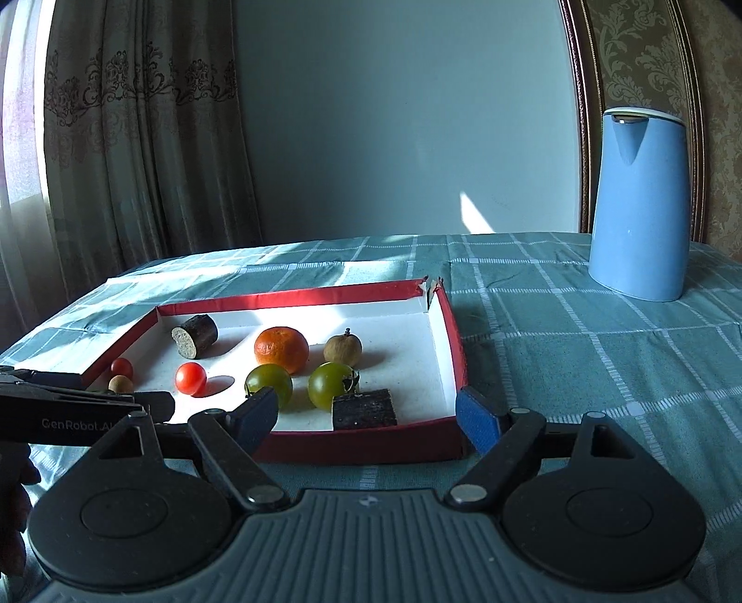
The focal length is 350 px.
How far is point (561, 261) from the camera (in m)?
0.448
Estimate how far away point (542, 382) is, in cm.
22.5
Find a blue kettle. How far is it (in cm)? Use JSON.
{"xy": [640, 247], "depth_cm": 30.8}
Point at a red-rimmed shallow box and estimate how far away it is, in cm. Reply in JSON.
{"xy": [403, 321], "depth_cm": 32.9}
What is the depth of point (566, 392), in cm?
21.1
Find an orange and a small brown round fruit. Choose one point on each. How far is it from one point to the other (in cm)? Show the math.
Orange: pixel (282, 346), depth ≈ 26.0 cm
Small brown round fruit: pixel (343, 348), depth ≈ 26.3 cm
Difference in the image plane ≈ 4.7 cm
Depth difference = 26.3 - 26.0 = 0.3 cm
Total distance = √(difference in the image plane² + depth difference²) = √(4.7² + 0.3²) = 4.7 cm
